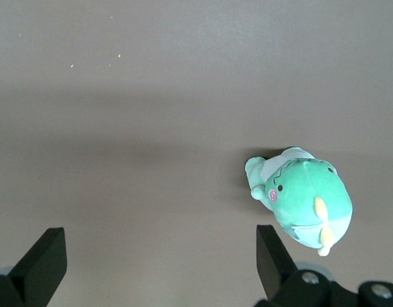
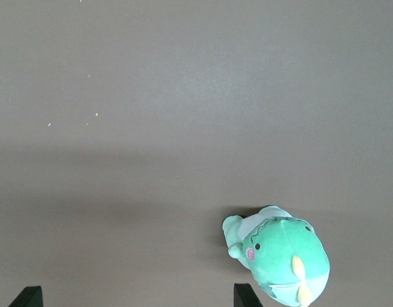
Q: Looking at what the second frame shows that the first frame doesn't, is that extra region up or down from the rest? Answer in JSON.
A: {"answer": "up"}
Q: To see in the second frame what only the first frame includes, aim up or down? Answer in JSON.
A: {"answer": "down"}
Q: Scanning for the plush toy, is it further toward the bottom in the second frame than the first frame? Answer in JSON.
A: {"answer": "yes"}
